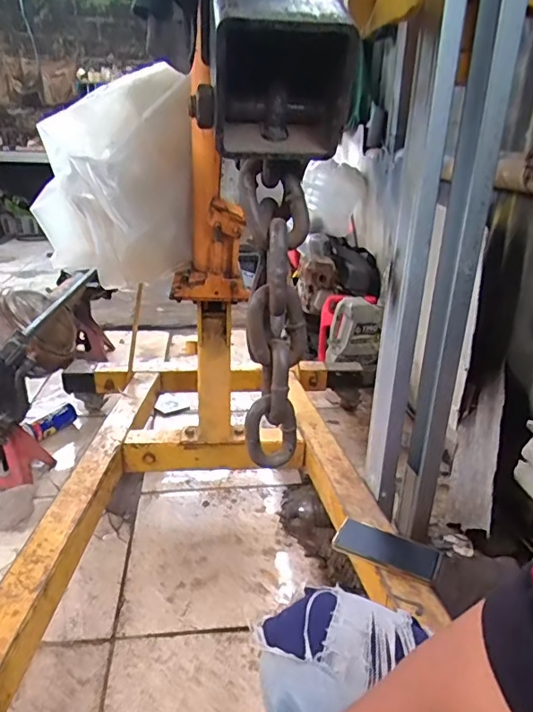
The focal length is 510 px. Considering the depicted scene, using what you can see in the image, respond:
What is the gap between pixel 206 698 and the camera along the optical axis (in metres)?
0.775

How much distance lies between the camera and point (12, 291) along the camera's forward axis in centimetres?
130.0

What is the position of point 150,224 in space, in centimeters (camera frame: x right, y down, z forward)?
(-20.7, -23.3, 91.0)

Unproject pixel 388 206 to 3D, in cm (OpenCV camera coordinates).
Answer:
(41.1, -50.2, 174.3)

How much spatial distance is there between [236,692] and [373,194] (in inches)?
64.02

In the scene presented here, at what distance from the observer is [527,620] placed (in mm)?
237

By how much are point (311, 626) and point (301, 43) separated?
41.2 cm

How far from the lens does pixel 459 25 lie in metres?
0.606

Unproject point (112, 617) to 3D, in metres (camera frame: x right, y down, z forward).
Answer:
(-0.277, 0.469, 0.906)

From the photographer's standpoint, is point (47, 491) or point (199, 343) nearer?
point (199, 343)

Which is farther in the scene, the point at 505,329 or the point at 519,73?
the point at 505,329

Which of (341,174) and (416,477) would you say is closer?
(416,477)

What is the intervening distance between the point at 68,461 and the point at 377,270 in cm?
124.8

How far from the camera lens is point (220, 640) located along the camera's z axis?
0.870 metres

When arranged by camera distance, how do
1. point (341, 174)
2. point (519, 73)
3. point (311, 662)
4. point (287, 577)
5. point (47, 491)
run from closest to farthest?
1. point (311, 662)
2. point (519, 73)
3. point (287, 577)
4. point (47, 491)
5. point (341, 174)

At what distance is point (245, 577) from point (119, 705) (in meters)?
0.313

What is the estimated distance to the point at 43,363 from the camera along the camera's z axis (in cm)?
132.9

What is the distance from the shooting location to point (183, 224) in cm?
96.6

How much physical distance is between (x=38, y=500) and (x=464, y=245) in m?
1.040

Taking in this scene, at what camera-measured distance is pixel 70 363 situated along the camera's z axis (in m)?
1.438

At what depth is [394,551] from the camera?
81.8cm

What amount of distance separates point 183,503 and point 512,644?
104.4cm

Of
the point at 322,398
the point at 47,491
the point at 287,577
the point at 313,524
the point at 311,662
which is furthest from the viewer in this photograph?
the point at 322,398
